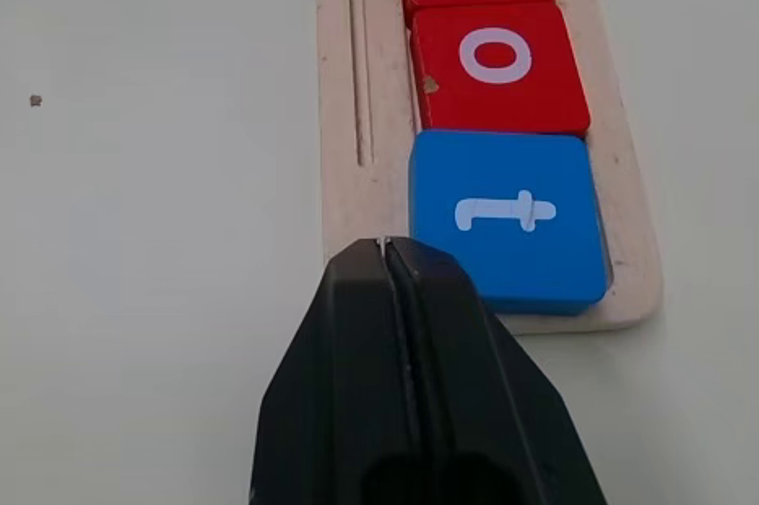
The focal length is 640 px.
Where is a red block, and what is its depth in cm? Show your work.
Pixel: (496, 70)
Edge pixels: (415, 69), (576, 69)
Span in pixels = 576 - 415 = 161 px
Actual span ≈ 3.5 cm
Distance from the camera = focal length × actual span / span in pixels = 640 × 3.5 / 161 = 13.9 cm
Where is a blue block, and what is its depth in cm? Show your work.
Pixel: (499, 200)
Edge pixels: (411, 219), (598, 225)
Span in pixels = √((598 - 411)² + (225 - 219)²) = 187 px
Actual span ≈ 3.5 cm
Distance from the camera = focal length × actual span / span in pixels = 640 × 3.5 / 187 = 12.0 cm
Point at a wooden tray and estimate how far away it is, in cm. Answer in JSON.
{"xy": [369, 111], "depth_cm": 14.5}
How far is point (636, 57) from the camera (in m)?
0.15
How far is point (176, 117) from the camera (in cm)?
14.6
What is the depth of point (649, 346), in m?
0.12
